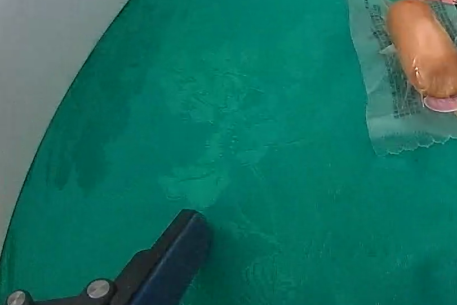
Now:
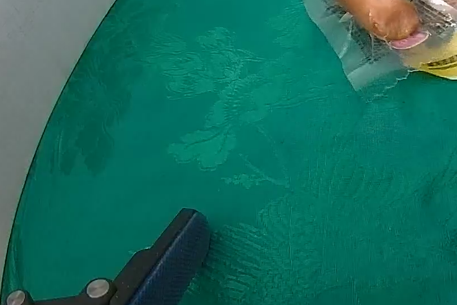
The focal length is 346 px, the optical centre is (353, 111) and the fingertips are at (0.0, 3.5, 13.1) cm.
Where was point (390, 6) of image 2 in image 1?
[438, 56]
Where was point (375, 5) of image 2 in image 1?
[422, 51]
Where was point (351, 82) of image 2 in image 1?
[369, 129]
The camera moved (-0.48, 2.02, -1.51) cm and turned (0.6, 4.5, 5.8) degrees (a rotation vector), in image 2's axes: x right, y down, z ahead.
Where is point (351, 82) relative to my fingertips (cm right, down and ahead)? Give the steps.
Same point in image 1: (369, 129)
Lens distortion: small
With the camera's turn undone = (369, 129) rotated by (-0.6, -4.5, -5.8) degrees = (344, 132)
Shift in y = 132 - 82 = 50 px
Pixels from centre = 132 - 111 = 21 px
Depth = (focal length * move down - pixels from centre * move ahead) / shift = (346 * 2.02 - 21 * (-1.51)) / 50 = (698.92 - (-31.71)) / 50 = 730.63 / 50 = 14.6 cm
Right of the camera = (x - centre x) * depth / focal length = (351 - 353) * 14.6 / 346 = -0.1 cm
Down from the camera = (y - centre y) * depth / focal length = (82 - 111) * 14.6 / 346 = -1.2 cm
From the fingertips = (right, down, depth) - fingertips = (-0.1, -1.2, 14.6) - (0.0, 3.5, 13.1) = (-0.1, -4.7, 1.5) cm
Between the fingers? no
